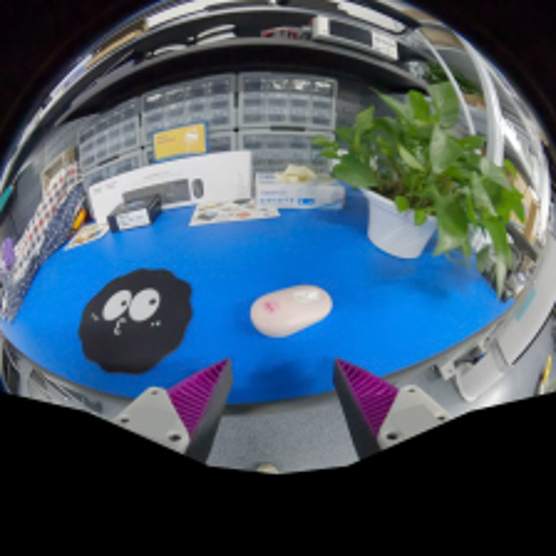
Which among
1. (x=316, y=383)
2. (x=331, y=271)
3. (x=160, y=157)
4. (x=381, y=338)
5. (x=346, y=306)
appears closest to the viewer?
(x=316, y=383)

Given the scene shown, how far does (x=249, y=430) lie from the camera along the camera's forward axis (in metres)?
0.785

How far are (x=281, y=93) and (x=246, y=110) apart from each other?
11.1 centimetres

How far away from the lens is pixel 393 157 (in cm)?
32.6

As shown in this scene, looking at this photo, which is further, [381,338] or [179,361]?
[381,338]

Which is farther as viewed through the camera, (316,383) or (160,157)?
(160,157)

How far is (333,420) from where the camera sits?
32.17 inches

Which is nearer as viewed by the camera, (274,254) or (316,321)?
(316,321)

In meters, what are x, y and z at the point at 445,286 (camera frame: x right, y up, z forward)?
(0.310, -0.017, 0.314)

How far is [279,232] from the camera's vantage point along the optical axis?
436 mm

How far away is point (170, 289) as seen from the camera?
0.298 metres

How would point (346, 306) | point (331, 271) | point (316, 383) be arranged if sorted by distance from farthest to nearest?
point (331, 271) → point (346, 306) → point (316, 383)

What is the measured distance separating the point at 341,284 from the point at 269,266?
0.116 metres

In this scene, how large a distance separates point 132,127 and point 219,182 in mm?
360

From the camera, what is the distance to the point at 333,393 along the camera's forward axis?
19.7 cm

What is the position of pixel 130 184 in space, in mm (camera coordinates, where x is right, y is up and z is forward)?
(-426, 265, 471)

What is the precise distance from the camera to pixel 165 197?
522 millimetres

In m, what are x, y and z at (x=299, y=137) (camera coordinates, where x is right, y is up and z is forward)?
(0.060, 0.405, 0.535)

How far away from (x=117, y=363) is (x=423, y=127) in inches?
21.30

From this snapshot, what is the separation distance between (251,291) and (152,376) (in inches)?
6.91

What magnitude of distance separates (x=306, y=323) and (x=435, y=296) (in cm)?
24.0

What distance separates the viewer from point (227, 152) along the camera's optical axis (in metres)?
0.495

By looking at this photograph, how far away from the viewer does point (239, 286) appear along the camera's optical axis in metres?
0.310
